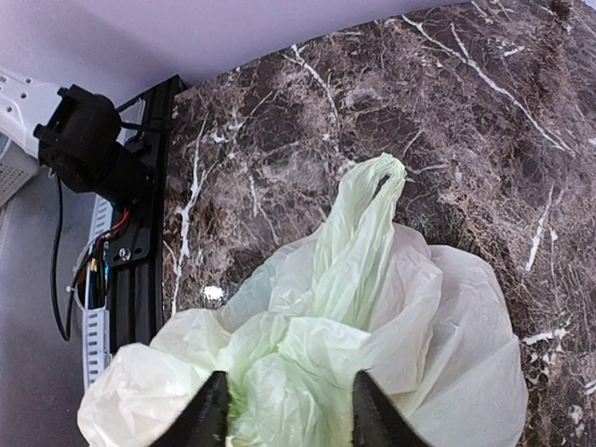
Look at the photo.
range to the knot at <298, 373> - 0.100 m
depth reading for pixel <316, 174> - 0.294 m
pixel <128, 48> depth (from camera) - 0.400 m
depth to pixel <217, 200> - 0.319 m
